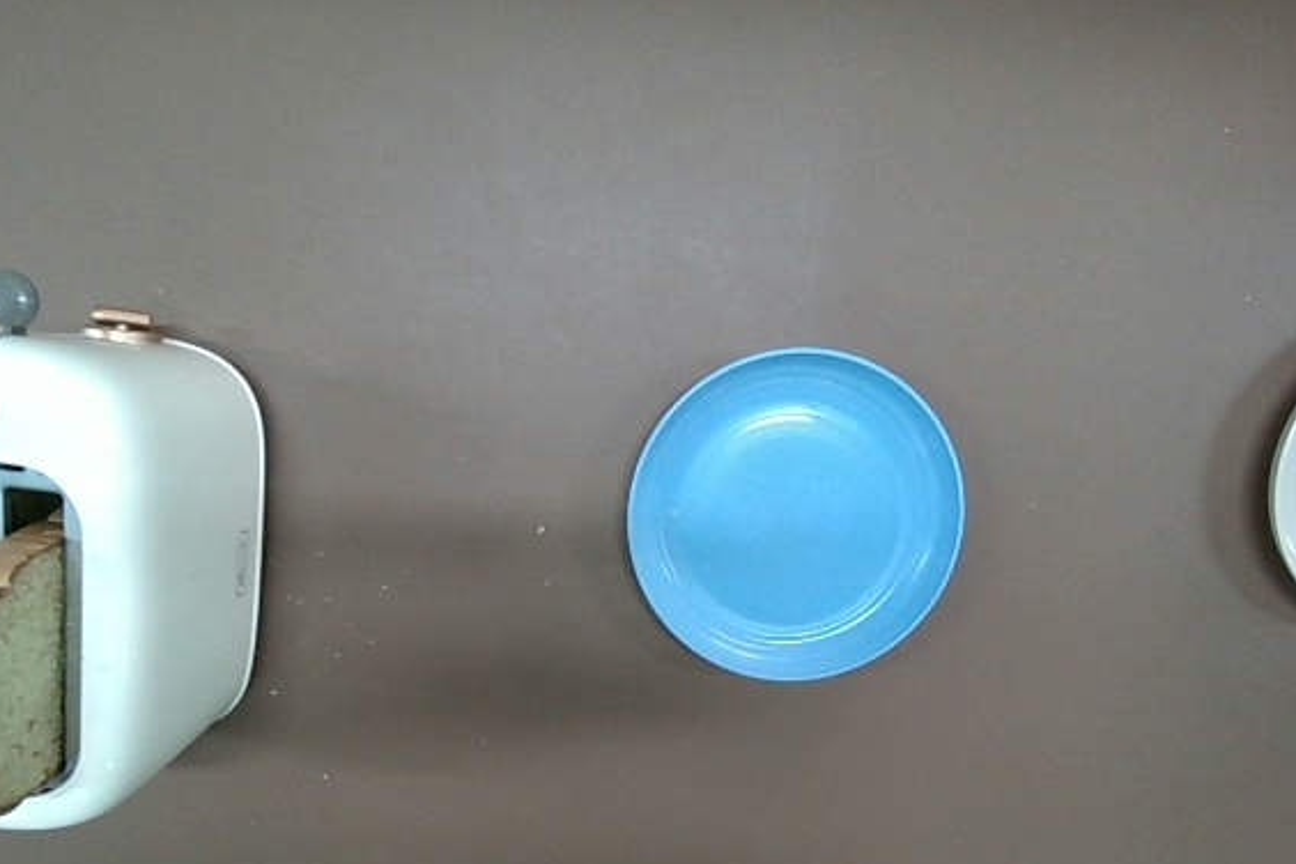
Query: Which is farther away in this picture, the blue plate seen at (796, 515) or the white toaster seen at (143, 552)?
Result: the blue plate
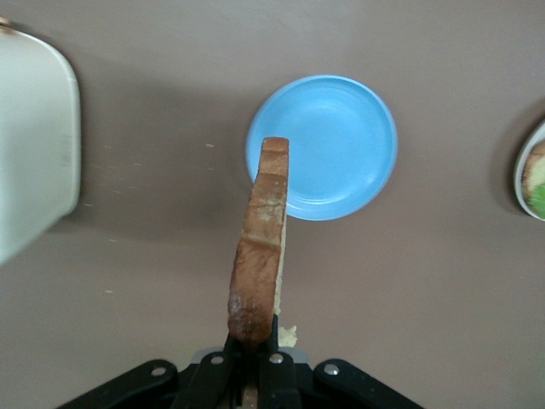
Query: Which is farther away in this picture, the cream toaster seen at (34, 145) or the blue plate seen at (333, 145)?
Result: the blue plate
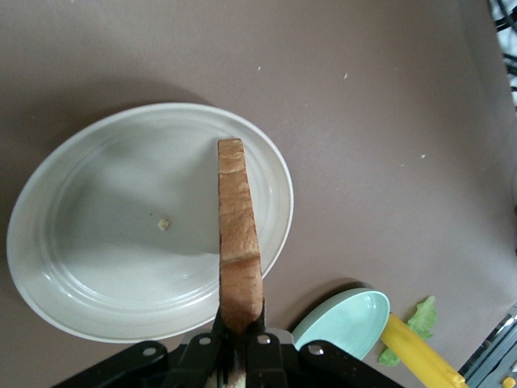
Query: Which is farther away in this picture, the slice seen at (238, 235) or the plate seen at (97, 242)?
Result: the plate
